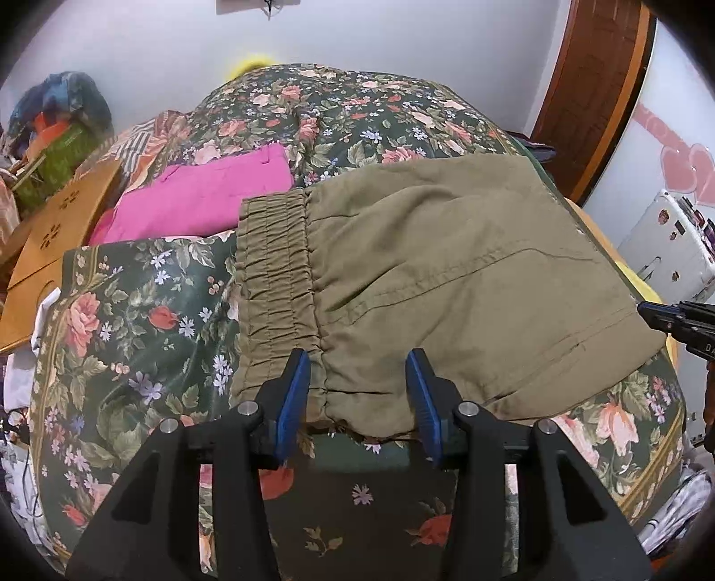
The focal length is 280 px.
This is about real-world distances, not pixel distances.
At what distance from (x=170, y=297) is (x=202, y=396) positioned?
0.081 m

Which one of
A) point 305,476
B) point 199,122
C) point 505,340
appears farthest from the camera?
point 199,122

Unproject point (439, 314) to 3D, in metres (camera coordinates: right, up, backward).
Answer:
(0.043, -0.014, -0.139)

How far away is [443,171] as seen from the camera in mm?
277

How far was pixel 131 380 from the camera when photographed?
0.134 meters

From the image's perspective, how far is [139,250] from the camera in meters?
0.201

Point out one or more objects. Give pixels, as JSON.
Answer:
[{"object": "white appliance", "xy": [666, 250]}]

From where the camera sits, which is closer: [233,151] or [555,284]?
[555,284]

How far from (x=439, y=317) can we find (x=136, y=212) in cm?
35.6

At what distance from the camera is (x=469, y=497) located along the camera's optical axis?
0.143ft

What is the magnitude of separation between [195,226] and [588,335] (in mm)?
347

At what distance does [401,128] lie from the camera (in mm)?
339

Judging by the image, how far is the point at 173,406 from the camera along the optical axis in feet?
0.460

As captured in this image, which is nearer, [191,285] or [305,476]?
[305,476]

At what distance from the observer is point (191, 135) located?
0.429 m

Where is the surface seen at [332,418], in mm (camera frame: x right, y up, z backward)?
(-12, -59, -114)

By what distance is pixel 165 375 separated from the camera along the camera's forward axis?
149mm

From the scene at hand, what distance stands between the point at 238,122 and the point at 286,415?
53.3cm
